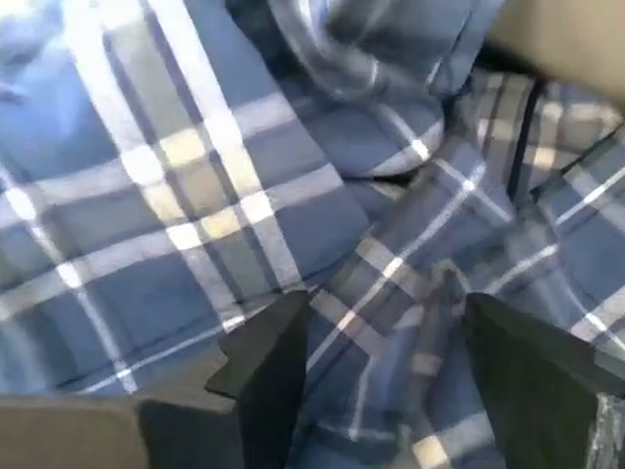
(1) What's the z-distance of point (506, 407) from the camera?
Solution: Its depth is about 80 mm.
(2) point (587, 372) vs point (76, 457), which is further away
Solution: Point (587, 372) lies farther out.
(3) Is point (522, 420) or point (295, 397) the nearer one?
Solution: Point (522, 420) is closest.
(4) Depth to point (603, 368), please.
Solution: Approximately 63 mm.
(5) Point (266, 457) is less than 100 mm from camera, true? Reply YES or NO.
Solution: YES
